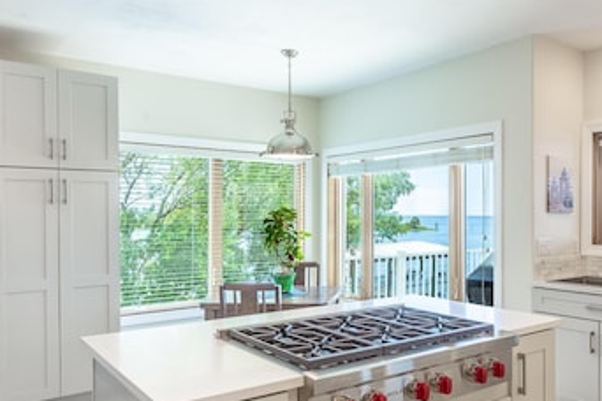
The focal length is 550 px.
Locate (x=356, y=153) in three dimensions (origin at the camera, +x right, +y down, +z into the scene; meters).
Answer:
(0.57, -0.46, 5.46)

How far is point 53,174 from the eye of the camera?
4.33 metres

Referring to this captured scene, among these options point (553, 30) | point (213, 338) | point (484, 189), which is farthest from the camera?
point (484, 189)

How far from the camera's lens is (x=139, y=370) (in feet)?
5.88

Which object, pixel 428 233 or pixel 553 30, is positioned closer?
pixel 553 30

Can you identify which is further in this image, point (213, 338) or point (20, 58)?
point (20, 58)

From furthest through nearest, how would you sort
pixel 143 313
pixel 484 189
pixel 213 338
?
1. pixel 143 313
2. pixel 484 189
3. pixel 213 338

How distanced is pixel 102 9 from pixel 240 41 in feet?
2.98

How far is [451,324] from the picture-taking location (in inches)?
85.1

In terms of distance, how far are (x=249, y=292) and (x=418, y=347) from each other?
199cm

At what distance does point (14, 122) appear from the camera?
4241mm

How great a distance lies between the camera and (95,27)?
410 cm

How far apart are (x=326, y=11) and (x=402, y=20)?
495 mm

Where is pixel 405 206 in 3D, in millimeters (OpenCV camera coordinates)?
(1008, 60, 5119)

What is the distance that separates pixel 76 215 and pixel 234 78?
189 cm

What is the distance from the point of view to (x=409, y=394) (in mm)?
1798

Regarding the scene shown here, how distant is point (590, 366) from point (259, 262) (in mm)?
3453

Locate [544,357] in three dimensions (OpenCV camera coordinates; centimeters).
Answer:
(107, 70, 223)

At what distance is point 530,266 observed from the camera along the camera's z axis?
3618mm

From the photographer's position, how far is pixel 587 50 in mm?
3893

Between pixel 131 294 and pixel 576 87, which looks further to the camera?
pixel 131 294

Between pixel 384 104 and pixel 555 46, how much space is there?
67.4 inches

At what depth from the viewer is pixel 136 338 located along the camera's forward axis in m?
2.27
